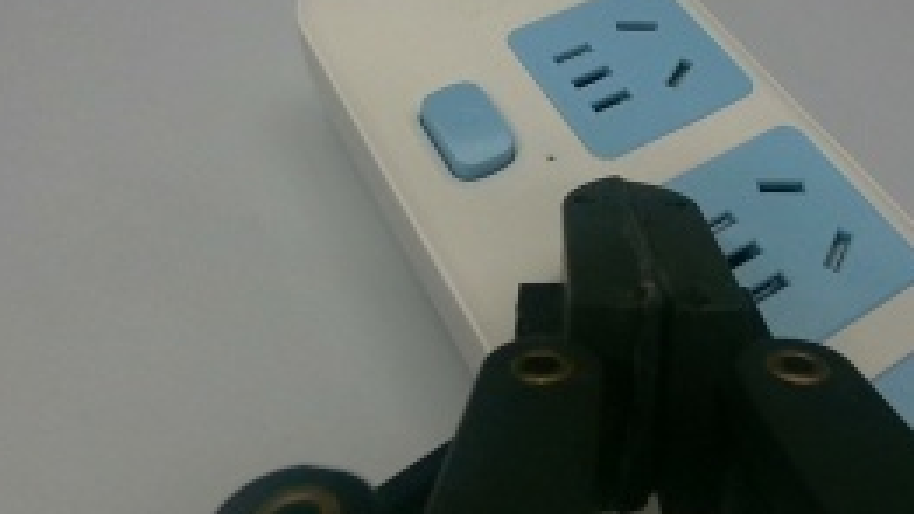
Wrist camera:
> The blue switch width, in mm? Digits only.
11
